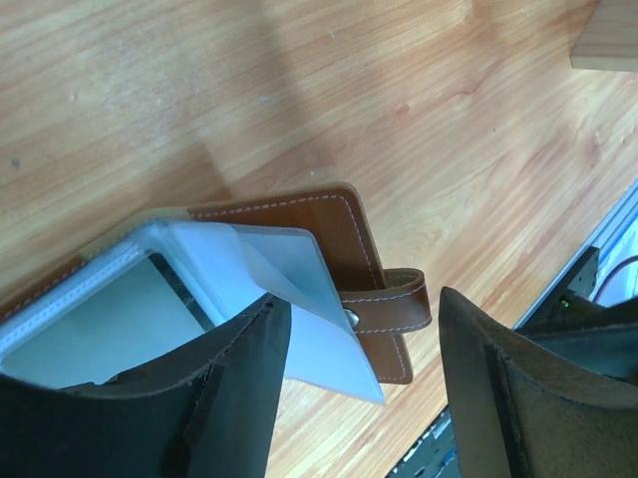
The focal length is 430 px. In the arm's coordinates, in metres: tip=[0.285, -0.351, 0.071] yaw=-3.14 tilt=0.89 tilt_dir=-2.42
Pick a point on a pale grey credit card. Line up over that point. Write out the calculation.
Pale grey credit card: pixel (102, 323)
Spot straight below the gripper: (363, 293)
Error right in the picture ≈ -0.069 m
Error up in the picture ≈ -0.010 m
Picture right, in the arm's axes = (cos(yaw), sin(yaw)) = (cos(-3.14), sin(-3.14)) = (-1.000, -0.002)
Picture up, in the arm's axes = (-sin(yaw), cos(yaw)) = (0.002, -1.000)
Move = error right × picture right + error up × picture up = -0.069 × (-1.000, -0.002) + (-0.010) × (0.002, -1.000) = (0.069, 0.010) m
Target = tip + move = (0.285, -0.351) + (0.069, 0.010) = (0.354, -0.341) m
Distance to move = √(0.069² + 0.010²) = 0.070 m
Lined up before moving (within 0.02 m)? 0.070 ≥ 0.02, so no
